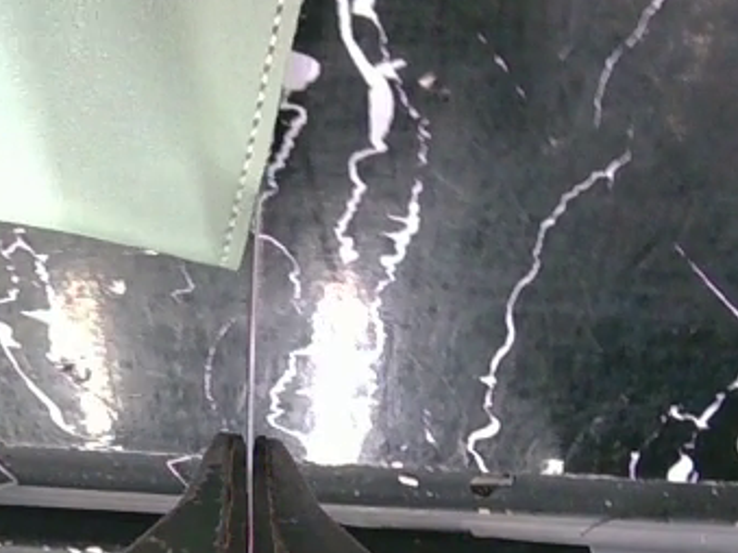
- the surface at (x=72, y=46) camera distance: 12.8 cm
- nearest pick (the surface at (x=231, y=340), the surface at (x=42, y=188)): the surface at (x=42, y=188)
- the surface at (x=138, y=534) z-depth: 22.9 cm
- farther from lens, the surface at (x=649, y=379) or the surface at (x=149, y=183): the surface at (x=649, y=379)
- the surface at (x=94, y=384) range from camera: 19.0 cm
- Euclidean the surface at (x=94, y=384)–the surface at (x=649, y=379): 12.3 cm
